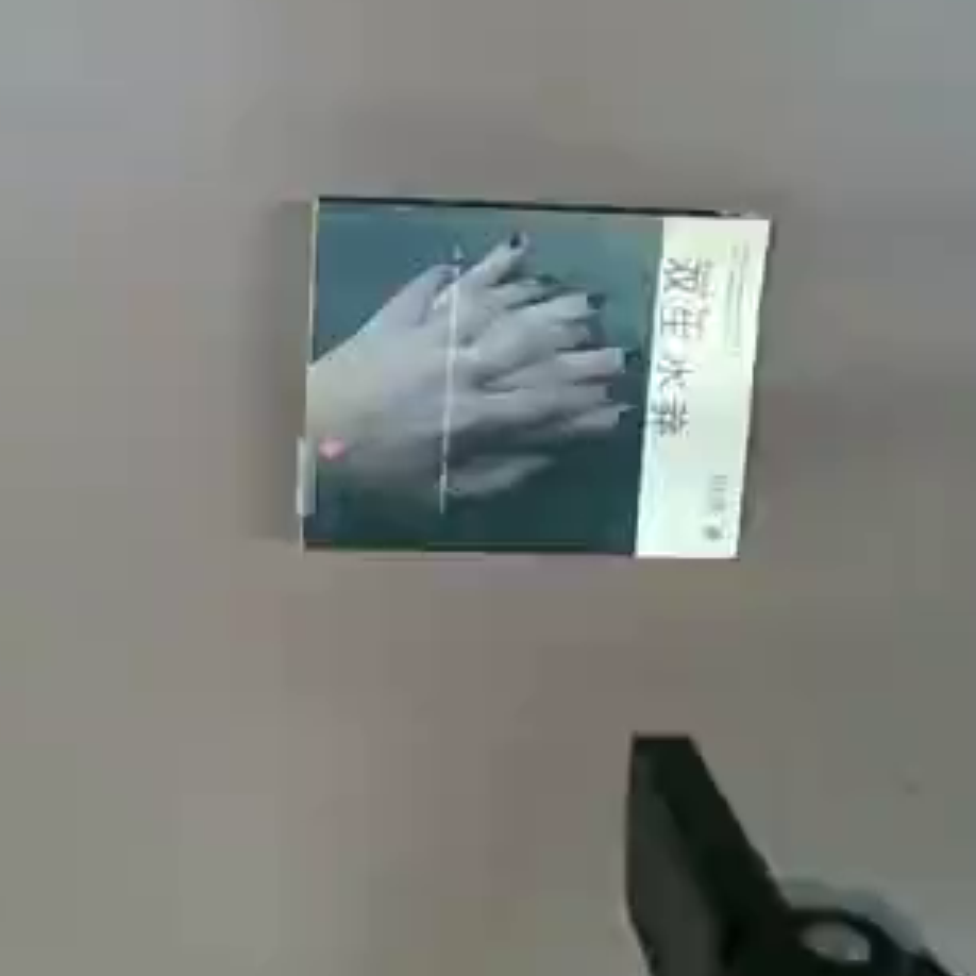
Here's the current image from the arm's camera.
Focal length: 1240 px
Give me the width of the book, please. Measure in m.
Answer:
0.209 m
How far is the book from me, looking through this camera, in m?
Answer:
0.577 m
